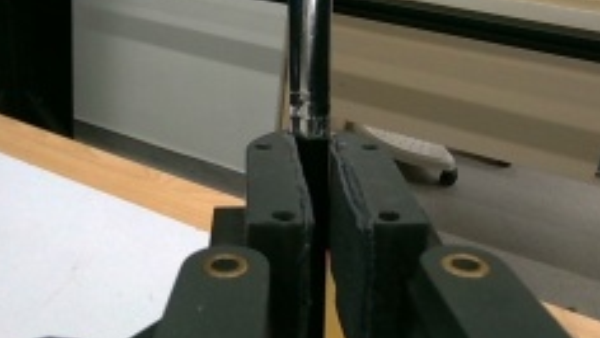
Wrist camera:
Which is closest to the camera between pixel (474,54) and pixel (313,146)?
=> Pixel (313,146)
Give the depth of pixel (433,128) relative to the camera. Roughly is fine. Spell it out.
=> Fifty-eight inches
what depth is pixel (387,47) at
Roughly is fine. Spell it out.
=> Fifty-five inches
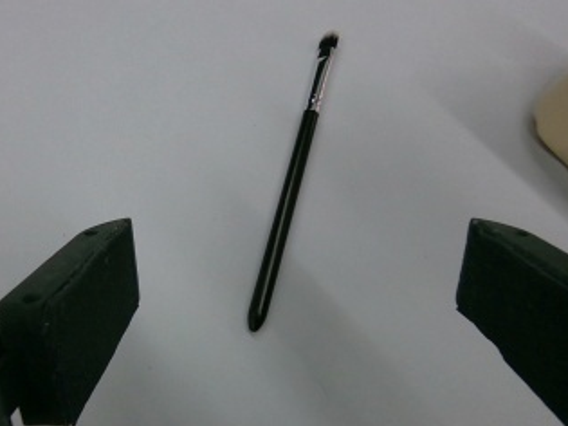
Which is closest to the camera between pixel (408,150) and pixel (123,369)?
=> Pixel (123,369)
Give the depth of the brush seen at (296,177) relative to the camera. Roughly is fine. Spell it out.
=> Seven inches
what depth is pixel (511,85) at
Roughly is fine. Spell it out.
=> Nine inches
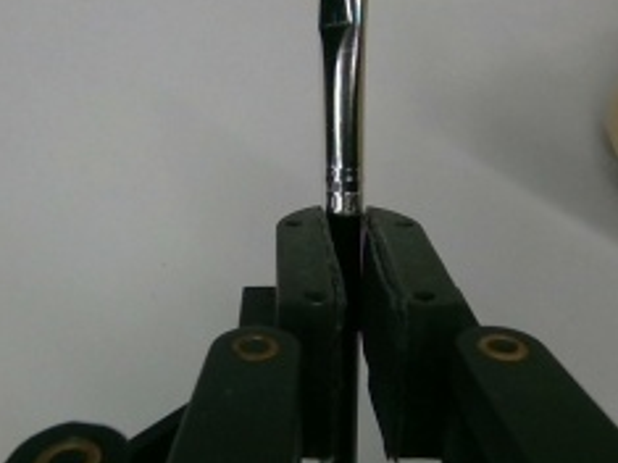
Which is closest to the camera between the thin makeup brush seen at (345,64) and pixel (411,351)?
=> Pixel (411,351)
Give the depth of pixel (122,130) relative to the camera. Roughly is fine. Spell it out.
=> Seven inches
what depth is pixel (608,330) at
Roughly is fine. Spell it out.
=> Six inches
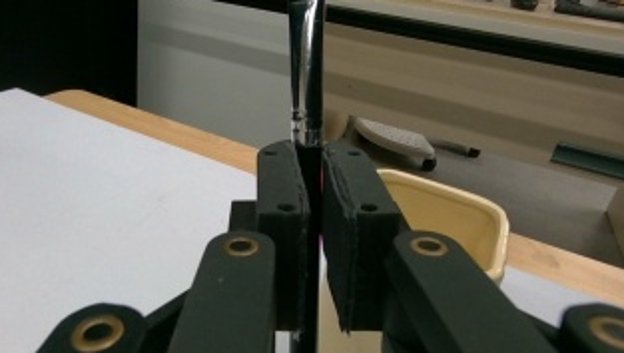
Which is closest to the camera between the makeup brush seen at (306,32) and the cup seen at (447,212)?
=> The makeup brush
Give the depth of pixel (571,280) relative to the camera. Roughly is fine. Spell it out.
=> Sixteen inches
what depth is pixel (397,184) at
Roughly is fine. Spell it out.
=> Eleven inches
